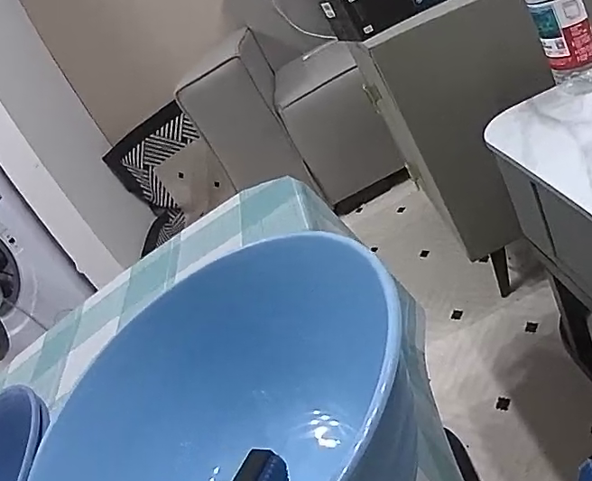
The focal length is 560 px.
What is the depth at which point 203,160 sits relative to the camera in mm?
2173

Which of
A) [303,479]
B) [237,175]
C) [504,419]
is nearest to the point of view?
[303,479]

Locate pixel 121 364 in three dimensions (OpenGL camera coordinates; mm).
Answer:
(-82, -53, -242)

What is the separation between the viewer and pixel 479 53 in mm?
682

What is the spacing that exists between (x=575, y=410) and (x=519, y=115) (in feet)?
1.307

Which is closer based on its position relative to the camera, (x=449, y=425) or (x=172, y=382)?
(x=172, y=382)

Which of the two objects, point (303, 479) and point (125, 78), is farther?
point (125, 78)

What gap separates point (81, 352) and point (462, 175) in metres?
0.552

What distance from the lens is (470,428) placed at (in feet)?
2.384

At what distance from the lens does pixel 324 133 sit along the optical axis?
134.9 centimetres

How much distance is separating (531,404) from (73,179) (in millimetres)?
1562

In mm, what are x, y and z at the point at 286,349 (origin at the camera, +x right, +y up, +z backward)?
(-4, -46, -232)

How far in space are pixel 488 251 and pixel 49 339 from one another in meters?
0.645

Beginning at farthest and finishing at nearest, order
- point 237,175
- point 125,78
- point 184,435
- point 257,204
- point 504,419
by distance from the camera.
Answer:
point 125,78, point 237,175, point 504,419, point 257,204, point 184,435

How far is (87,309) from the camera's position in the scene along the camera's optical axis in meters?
0.615

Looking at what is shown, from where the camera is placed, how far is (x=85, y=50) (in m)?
1.943

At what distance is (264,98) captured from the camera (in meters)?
1.336

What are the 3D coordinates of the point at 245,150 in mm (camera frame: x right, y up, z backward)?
(-132, 225, -1372)

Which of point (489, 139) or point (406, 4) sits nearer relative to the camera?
point (489, 139)

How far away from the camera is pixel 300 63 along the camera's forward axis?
64.20 inches

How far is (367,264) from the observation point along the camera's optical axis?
0.591ft

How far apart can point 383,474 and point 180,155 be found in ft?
6.950

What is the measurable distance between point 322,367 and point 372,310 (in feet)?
0.157
